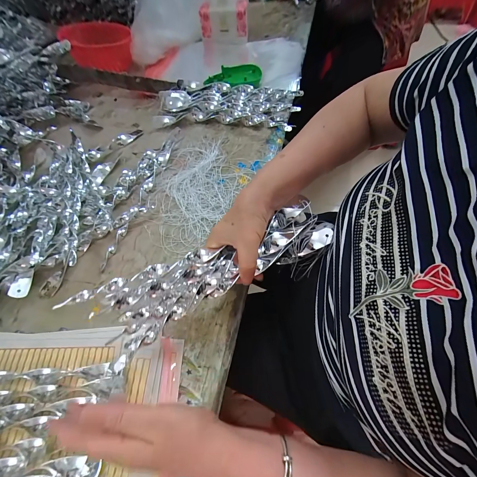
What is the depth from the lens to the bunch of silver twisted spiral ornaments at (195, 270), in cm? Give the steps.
Edges: (52, 309), (310, 203)
Real size across the line of sight ≈ 33.4 cm
Size in the image = √((310 − 52)² + (309 − 203)²) = 279 px
Focal length ≈ 250 px
Depth = focal length × real size / size in the image = 250 × 33.4 / 279 = 29.9 cm
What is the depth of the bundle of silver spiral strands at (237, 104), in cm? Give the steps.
Edges: (159, 103), (299, 107)
Real size across the line of sight ≈ 31.3 cm
Size in the image = √((299 − 159)² + (107 − 103)²) = 140 px
Depth = focal length × real size / size in the image = 250 × 31.3 / 140 = 55.9 cm
